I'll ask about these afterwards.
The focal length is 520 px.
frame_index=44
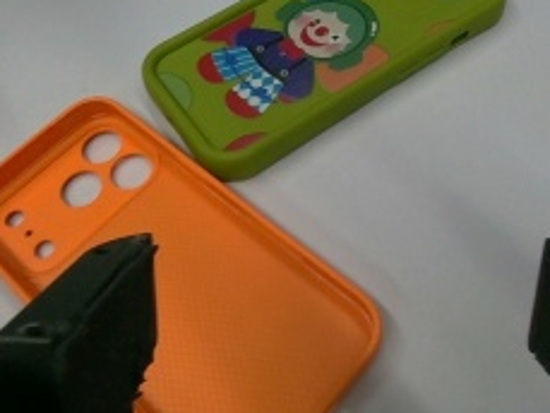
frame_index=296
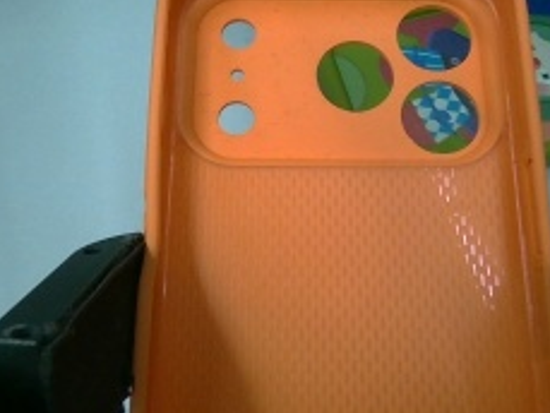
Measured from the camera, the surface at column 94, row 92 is 20.7 cm away.
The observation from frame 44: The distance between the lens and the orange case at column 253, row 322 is 17.3 cm.
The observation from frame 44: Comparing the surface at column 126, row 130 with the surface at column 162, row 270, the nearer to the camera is the surface at column 162, row 270.
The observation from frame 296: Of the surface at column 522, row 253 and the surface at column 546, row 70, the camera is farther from the surface at column 546, row 70.
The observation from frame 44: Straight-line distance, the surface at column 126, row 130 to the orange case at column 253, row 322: 10.1 cm.
